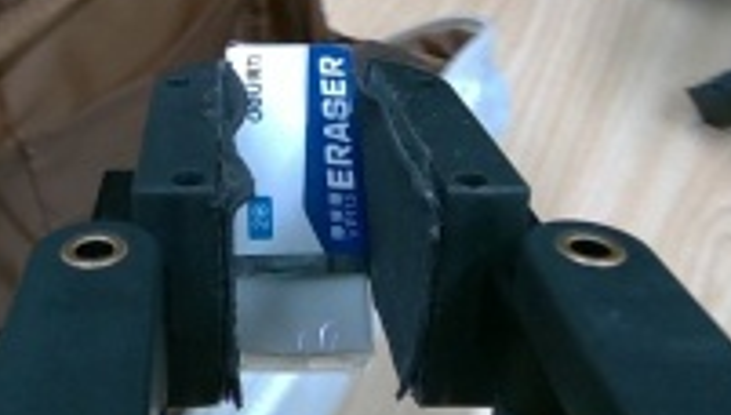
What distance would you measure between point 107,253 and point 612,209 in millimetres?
265

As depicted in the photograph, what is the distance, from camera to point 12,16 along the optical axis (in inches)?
7.16

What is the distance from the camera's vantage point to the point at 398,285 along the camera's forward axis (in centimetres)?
9.7

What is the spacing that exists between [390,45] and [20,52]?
0.121 m

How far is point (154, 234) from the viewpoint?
8.1cm

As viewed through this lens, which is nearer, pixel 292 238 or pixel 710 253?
pixel 292 238

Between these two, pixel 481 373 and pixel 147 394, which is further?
pixel 481 373

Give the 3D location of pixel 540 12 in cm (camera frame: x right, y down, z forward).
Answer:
(8.0, -9.1, 37.8)

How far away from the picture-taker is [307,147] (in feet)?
0.380

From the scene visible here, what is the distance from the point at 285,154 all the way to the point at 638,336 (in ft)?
0.194

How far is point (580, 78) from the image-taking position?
0.355 meters

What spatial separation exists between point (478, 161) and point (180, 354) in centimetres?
3.9

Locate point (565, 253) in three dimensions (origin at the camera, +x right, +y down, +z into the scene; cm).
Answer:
(1.9, 0.4, 8.1)

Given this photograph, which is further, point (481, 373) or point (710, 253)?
point (710, 253)

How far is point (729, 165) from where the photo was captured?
0.339 meters

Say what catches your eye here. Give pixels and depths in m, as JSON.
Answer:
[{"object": "white-and-blue eraser", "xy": [307, 169], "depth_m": 0.114}]

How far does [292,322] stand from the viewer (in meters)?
0.106

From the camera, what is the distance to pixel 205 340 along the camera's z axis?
86mm
